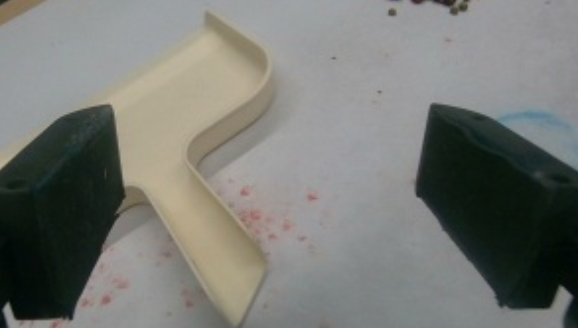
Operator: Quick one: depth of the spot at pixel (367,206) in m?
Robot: The distance from the camera to the spot at pixel (367,206) is 0.192 m.
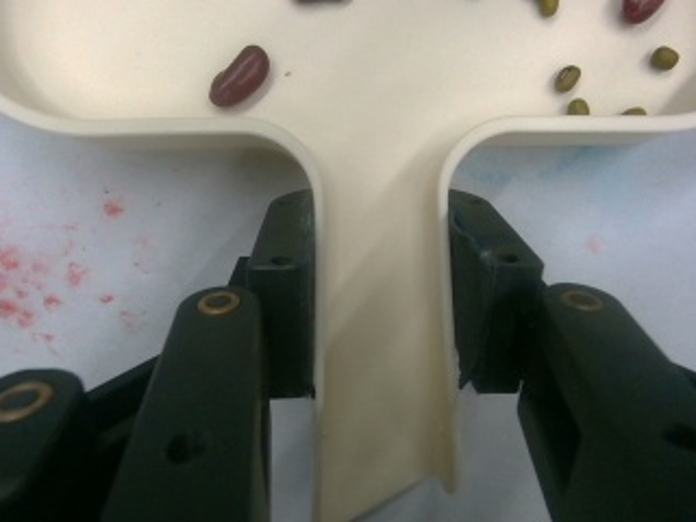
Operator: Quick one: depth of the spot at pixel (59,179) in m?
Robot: The distance from the camera to the spot at pixel (59,179) is 0.111 m.
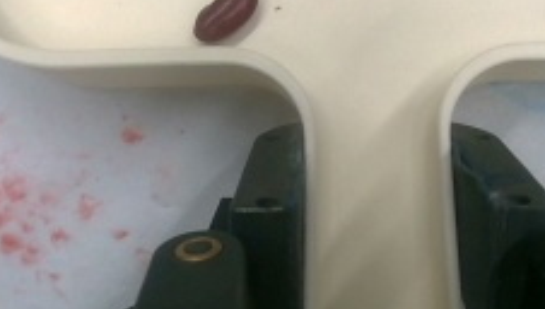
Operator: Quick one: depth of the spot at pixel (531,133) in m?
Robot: The distance from the camera to the spot at pixel (531,133) is 0.106 m.
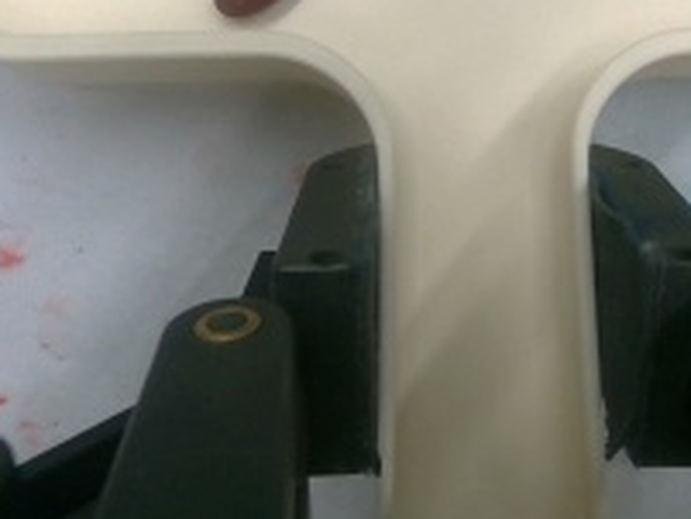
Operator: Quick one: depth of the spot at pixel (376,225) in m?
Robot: The distance from the camera to the spot at pixel (376,225) is 0.074 m.
